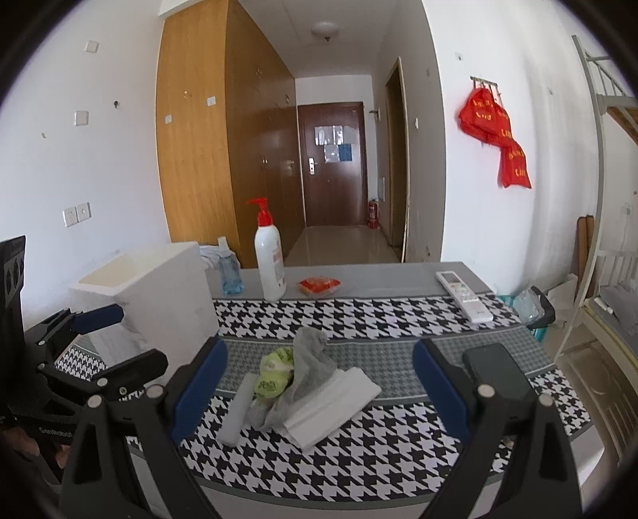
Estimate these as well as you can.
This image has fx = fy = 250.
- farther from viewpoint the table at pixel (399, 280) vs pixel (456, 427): The table at pixel (399, 280).
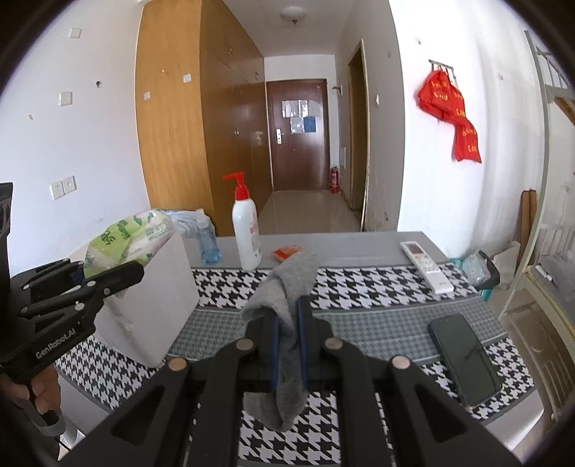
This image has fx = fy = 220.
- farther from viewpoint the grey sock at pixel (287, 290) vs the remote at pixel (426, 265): The remote.
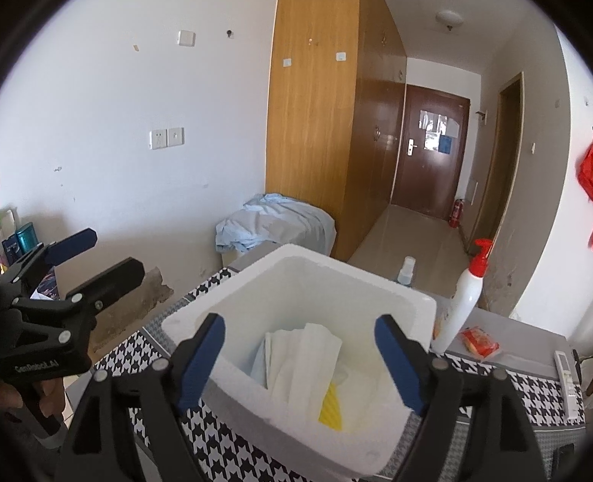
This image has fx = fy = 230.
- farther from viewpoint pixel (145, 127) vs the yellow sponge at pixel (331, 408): Pixel (145, 127).
